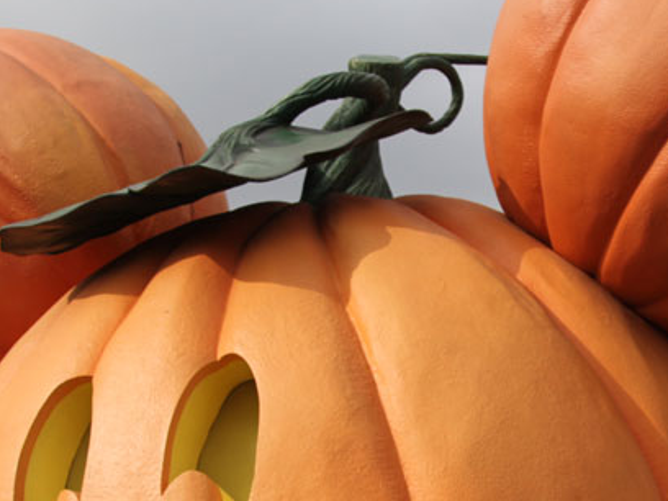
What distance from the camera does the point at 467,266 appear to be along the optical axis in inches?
129

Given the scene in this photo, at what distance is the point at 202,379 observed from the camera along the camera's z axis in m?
3.19

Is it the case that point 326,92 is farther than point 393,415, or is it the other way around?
point 326,92

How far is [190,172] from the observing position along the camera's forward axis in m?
3.35

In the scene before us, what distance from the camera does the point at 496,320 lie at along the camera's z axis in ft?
10.4

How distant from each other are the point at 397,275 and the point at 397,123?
500 mm

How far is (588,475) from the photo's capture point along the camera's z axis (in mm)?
3007

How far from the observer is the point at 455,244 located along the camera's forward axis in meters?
3.38

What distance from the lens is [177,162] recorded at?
3965mm

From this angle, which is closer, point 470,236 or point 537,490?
point 537,490

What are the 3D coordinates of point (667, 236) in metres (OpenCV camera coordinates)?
(0.68, -0.03, 3.28)

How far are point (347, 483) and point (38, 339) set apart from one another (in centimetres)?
92

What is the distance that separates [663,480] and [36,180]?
5.10 feet

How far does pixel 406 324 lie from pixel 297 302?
232 millimetres

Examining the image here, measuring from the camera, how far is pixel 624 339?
11.0 ft

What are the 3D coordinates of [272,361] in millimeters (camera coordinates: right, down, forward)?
(-117, 213, 3133)

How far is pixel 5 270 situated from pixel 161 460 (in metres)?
0.88

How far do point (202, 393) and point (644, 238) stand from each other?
0.95 meters

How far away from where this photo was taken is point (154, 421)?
10.3 ft

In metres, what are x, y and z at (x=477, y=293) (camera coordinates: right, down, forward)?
(0.28, 0.09, 3.21)
